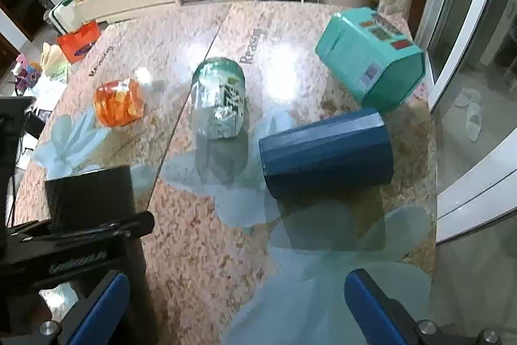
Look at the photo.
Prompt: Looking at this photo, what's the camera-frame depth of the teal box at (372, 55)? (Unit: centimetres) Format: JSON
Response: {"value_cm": 18.3}

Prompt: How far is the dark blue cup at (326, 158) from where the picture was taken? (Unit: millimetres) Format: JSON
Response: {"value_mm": 188}

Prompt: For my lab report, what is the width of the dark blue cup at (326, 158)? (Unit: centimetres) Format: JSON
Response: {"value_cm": 5.9}

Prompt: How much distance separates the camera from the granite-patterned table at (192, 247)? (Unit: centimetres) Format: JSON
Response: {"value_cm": 24.8}

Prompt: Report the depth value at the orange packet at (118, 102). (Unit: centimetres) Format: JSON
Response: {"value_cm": 27.6}

